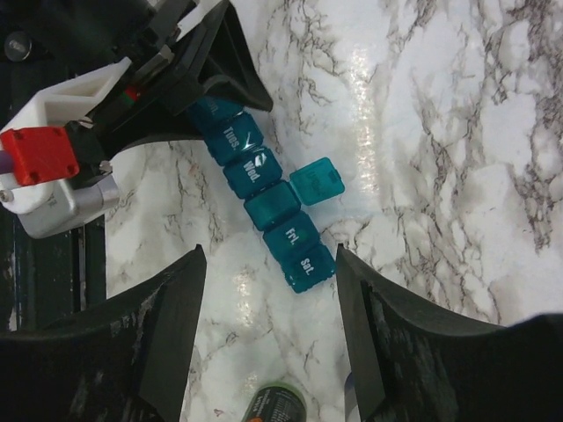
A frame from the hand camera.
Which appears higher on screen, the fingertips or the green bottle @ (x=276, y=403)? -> the fingertips
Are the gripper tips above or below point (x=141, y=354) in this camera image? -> above
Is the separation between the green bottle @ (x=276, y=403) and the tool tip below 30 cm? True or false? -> true
